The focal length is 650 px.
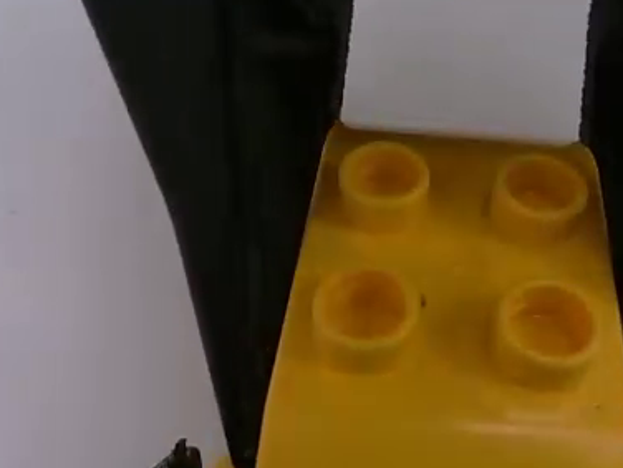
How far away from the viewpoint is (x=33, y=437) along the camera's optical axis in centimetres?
11.7

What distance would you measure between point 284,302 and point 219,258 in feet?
0.035

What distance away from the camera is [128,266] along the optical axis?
139 millimetres

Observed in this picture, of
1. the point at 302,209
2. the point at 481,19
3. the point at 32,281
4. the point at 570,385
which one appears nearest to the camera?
the point at 570,385

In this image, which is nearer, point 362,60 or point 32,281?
point 32,281

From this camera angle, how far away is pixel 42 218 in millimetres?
149

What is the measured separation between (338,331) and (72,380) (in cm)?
7.9

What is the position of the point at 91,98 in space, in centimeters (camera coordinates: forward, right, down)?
(17.5, -5.6, -3.5)

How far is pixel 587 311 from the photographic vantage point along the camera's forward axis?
0.191 ft

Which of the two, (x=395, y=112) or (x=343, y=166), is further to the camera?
(x=395, y=112)

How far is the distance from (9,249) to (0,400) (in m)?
0.036

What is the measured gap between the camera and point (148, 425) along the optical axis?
0.117 metres

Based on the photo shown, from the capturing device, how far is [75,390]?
12.2 centimetres

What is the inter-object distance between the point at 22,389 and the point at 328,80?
0.260ft

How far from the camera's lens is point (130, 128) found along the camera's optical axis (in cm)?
16.7

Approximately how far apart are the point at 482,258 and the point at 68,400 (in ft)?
0.284

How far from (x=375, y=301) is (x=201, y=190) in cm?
2.0

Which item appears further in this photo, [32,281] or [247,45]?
[32,281]

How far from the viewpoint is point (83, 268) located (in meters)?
0.140

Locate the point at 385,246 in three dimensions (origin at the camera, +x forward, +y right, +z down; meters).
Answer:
(0.068, 0.008, 0.001)

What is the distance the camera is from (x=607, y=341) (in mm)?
59

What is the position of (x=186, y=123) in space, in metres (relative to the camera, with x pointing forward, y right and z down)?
(0.063, -0.012, -0.010)

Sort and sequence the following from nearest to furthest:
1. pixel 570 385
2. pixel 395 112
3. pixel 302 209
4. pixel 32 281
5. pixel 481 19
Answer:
pixel 570 385 → pixel 302 209 → pixel 32 281 → pixel 395 112 → pixel 481 19
